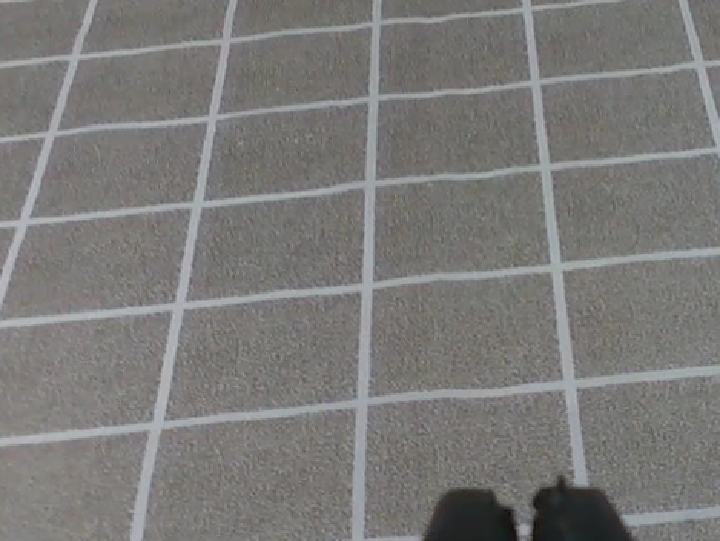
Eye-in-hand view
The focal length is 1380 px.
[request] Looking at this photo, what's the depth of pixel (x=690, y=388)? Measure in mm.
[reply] 305 mm.
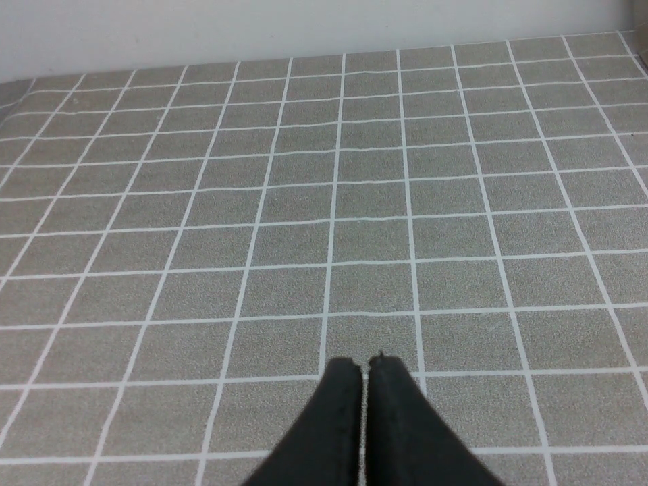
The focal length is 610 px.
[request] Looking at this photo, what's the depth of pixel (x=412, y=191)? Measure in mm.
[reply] 390 mm.
